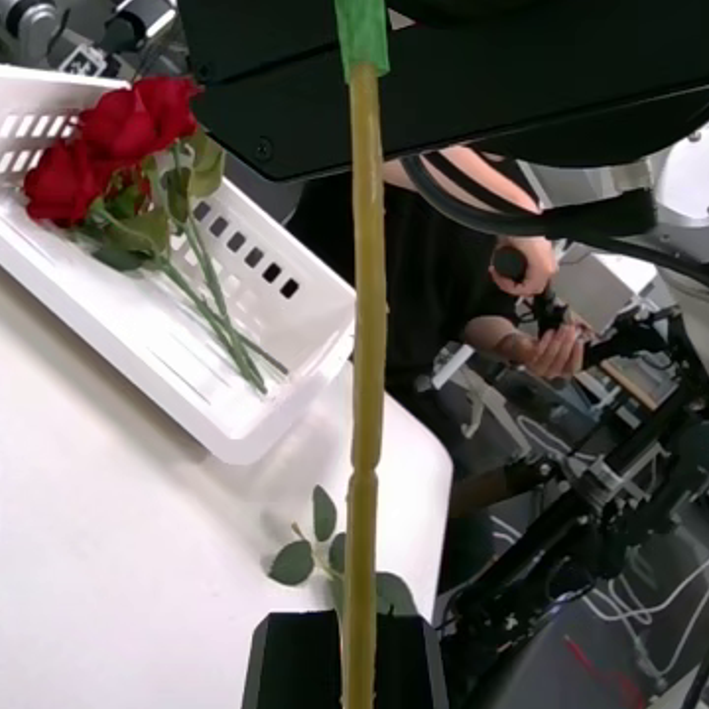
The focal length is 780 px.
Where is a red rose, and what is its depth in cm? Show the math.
Pixel: (64, 186)
Opposite edges: (36, 219), (90, 152)
Size in the image = √((90 − 36)² + (219 − 152)²) = 86 px
Physical size ≈ 7.7 cm
Distance from the camera = focal length × physical size ÷ size in the image = 780 × 7.7 ÷ 86 = 69.8 cm
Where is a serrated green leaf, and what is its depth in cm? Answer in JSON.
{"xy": [296, 562], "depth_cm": 55.2}
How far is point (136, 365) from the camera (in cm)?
56.9
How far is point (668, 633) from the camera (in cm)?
288.7
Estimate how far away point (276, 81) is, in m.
0.131
